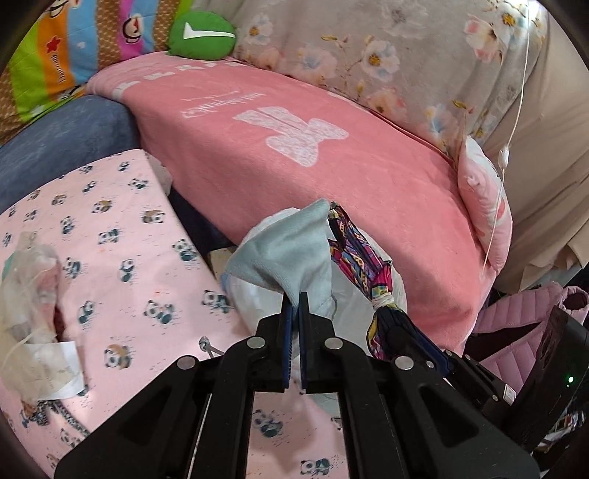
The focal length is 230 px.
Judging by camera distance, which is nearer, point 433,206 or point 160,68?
point 433,206

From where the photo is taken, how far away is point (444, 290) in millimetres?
357

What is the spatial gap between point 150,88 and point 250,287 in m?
0.651

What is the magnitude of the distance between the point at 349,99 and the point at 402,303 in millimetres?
886

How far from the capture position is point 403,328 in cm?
15.8

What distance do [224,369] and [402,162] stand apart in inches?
25.98

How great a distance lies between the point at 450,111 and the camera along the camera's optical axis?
25.02 inches

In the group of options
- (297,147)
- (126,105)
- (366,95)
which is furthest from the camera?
(366,95)

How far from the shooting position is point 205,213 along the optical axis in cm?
52.9

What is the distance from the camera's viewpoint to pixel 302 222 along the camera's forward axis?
0.450 ft

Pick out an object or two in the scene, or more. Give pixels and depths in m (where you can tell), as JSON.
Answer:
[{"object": "pale blue cloth pouch", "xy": [290, 251], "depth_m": 0.132}, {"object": "white liner", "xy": [253, 299], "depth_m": 0.239}, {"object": "panda-print cloth", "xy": [110, 258], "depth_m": 0.223}, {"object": "pink jacket", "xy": [515, 324]}]

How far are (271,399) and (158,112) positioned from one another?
61.6cm

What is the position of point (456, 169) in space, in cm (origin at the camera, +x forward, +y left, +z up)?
(74.6, -67.8, 29.5)

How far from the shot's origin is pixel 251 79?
0.677m

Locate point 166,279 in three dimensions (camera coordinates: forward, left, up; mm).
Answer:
(240, 156, -49)

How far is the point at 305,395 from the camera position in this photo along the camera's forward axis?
211mm

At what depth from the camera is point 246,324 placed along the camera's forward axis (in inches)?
9.43

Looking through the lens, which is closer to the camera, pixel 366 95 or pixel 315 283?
pixel 315 283
